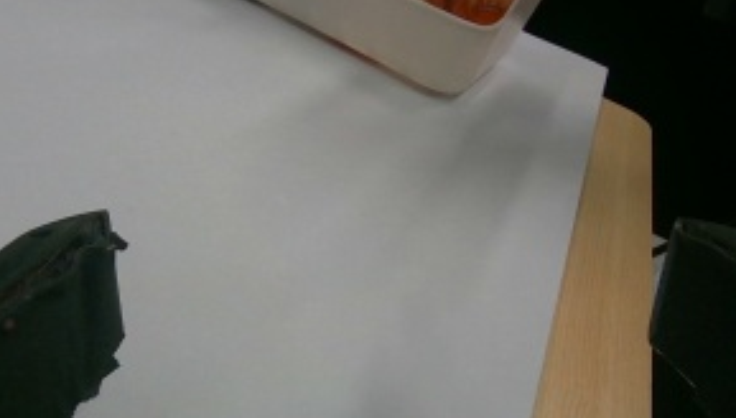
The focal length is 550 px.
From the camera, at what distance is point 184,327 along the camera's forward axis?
0.17 m

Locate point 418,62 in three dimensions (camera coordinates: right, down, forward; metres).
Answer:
(0.031, -0.090, 0.342)

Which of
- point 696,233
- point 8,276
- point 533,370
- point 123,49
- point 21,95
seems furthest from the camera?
point 123,49

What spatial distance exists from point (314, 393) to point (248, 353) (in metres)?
0.02

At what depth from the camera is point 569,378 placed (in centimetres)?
23.5

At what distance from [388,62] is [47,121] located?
20.5cm

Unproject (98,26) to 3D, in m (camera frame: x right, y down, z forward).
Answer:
(-0.146, -0.099, 0.290)

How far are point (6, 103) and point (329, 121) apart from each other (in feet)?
0.49

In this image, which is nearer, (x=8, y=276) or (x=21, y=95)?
(x=8, y=276)

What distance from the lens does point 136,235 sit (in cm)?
18.8

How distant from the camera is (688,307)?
8.3cm

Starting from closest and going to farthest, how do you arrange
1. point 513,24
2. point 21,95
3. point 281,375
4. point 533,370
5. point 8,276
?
1. point 8,276
2. point 281,375
3. point 533,370
4. point 21,95
5. point 513,24

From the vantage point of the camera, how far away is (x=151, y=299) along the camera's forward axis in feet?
0.56

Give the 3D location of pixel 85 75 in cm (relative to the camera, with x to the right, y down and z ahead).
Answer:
(-13.4, -6.3, 25.2)

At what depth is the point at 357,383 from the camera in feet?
0.57

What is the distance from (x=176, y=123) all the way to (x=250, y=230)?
0.07 meters

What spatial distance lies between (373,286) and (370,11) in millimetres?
197

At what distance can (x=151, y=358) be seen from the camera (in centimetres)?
15.5

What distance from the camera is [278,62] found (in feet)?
1.06

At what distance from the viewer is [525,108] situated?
0.39 meters

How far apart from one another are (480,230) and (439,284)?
0.05 meters

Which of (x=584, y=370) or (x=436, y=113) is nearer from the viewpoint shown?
(x=584, y=370)

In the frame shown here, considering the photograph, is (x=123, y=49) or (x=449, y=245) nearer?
(x=449, y=245)
